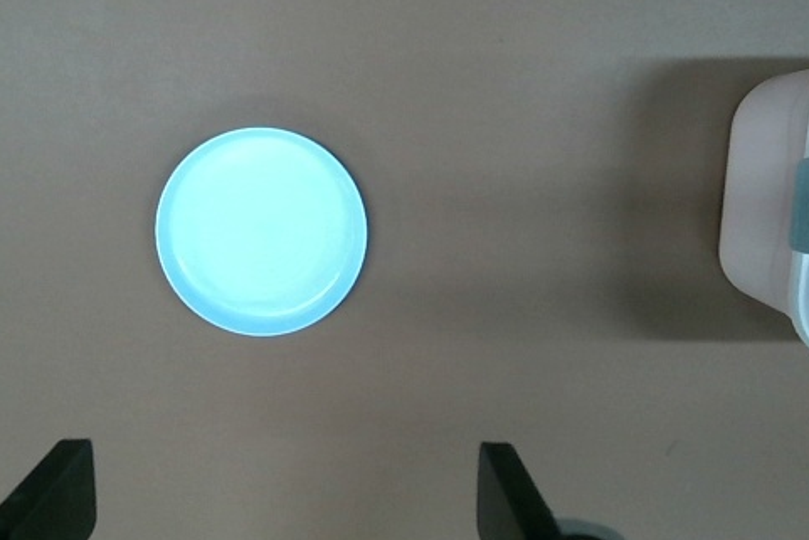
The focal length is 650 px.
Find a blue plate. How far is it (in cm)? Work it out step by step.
Pixel: (259, 212)
Opposite edges: (167, 184), (355, 278)
Size in pixels = √((355 − 167)² + (278 − 184)²) = 210 px
Actual size ≈ 18.6 cm
Depth = focal length × actual size / size in pixels = 650 × 18.6 / 210 = 57.6 cm
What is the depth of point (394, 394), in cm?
61.9
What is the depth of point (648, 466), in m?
0.63
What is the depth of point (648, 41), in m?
0.57
